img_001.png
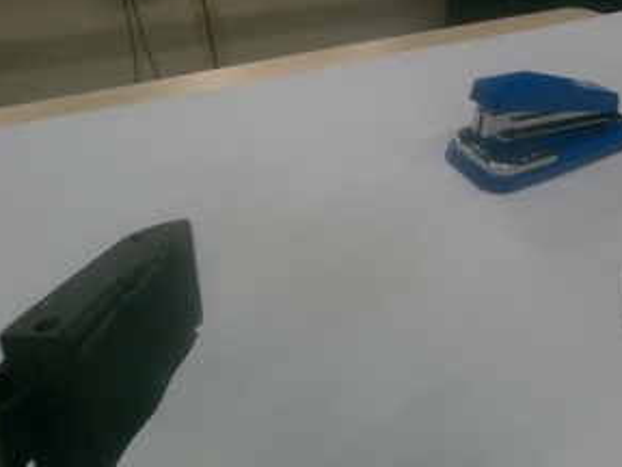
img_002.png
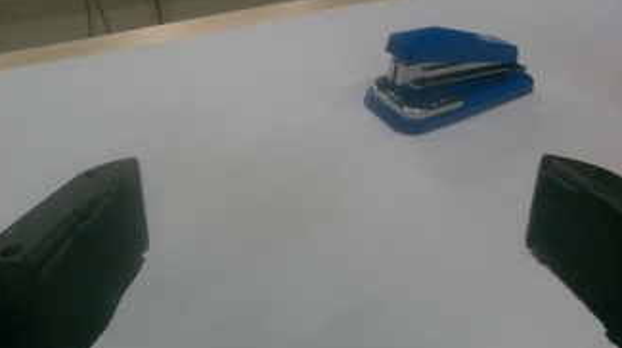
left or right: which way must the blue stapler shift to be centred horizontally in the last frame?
Left.

